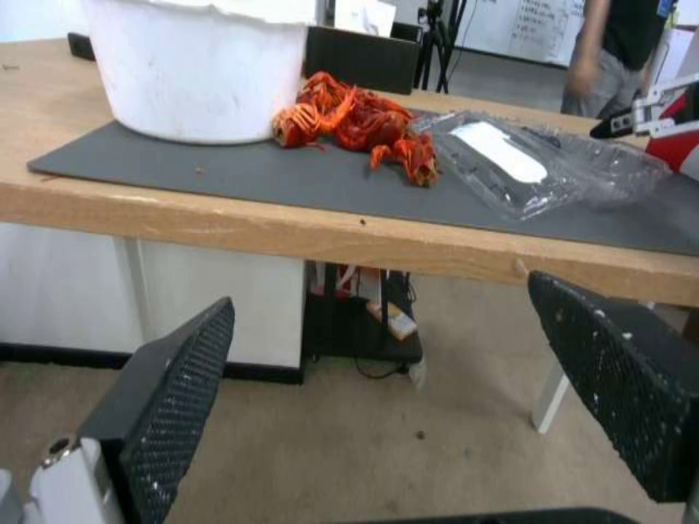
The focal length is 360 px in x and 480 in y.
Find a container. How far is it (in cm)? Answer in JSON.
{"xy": [200, 71], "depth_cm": 30.5}
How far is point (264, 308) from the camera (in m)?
1.083
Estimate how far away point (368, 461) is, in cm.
102.2
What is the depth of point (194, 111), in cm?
31.9
